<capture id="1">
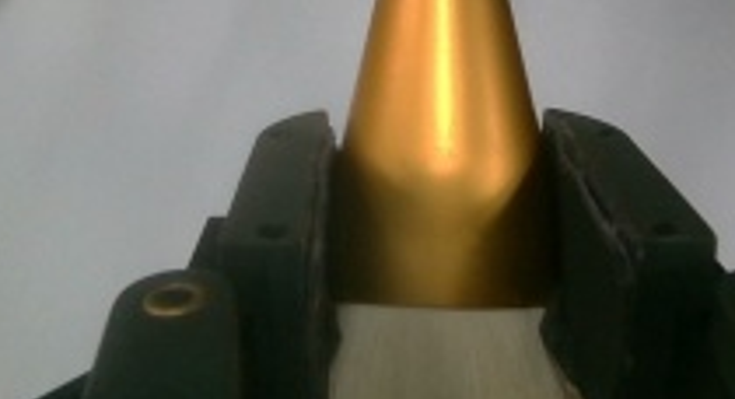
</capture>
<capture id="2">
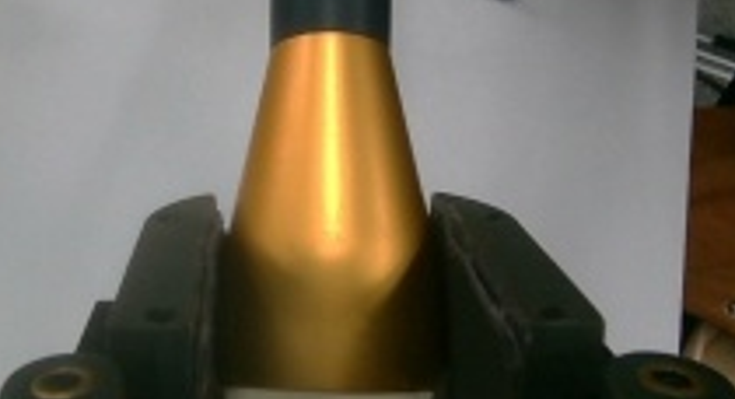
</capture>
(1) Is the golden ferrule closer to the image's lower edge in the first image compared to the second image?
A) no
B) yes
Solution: A
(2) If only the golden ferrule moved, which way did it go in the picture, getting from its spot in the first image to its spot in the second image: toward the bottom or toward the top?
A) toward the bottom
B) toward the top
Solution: A
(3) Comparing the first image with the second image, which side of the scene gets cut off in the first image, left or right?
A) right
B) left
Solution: A
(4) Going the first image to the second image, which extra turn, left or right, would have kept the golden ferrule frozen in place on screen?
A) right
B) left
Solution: B
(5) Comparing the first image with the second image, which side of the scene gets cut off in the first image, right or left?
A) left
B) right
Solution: B
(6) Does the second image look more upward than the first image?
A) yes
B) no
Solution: A
